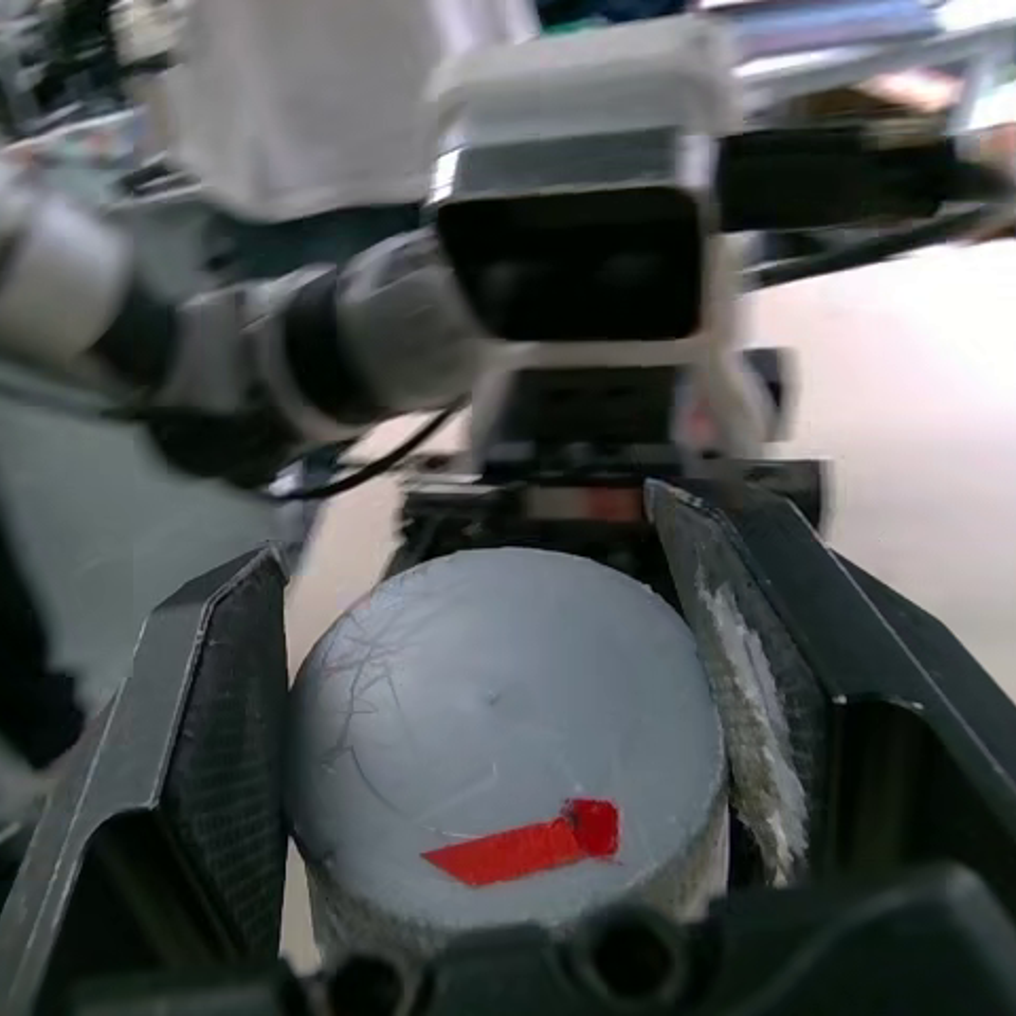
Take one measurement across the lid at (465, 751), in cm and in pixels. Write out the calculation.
Real size ≈ 4.2 cm
Edges: (289, 776), (719, 716)
Size in pixels = √((719 - 289)² + (776 - 716)²) = 434 px
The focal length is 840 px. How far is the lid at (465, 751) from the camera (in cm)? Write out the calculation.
Depth = focal length × real size / size in pixels = 840 × 4.2 / 434 = 8.1 cm
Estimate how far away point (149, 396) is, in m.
0.337
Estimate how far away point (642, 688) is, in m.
0.083
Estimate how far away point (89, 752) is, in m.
0.066
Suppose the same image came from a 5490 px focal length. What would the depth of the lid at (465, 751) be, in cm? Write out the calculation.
Depth = focal length × real size / size in pixels = 5490 × 4.2 / 434 = 53.1 cm
